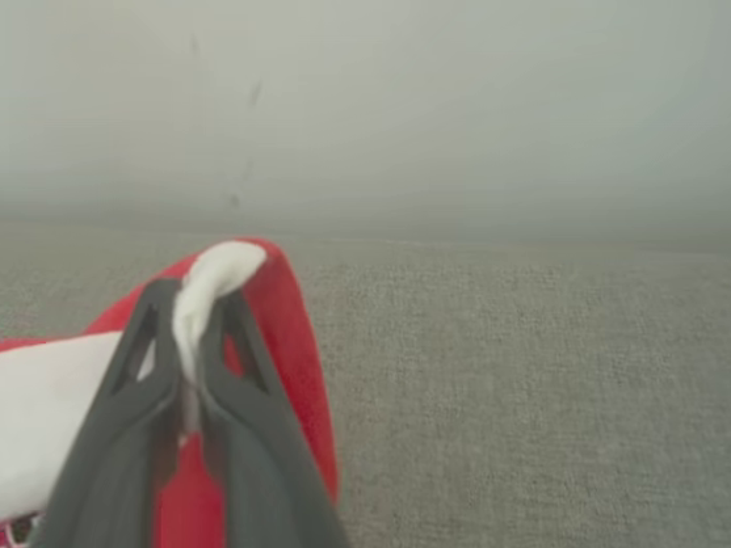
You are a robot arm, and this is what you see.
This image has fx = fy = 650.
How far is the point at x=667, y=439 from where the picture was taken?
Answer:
21.9 cm.
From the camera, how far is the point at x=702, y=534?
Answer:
19.8 cm.
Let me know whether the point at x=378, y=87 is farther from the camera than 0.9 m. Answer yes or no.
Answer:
No.
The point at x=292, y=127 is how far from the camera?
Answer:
38.8 cm.
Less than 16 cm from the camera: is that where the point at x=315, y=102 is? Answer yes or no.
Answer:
No.
